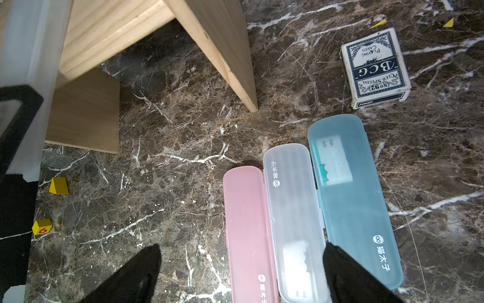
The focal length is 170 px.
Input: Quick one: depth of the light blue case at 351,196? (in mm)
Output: ~232 mm.
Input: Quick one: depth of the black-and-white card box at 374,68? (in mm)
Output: ~240 mm.
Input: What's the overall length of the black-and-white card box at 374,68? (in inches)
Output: ~3.7 in.
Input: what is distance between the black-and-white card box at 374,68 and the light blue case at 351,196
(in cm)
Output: ~17.2 cm.
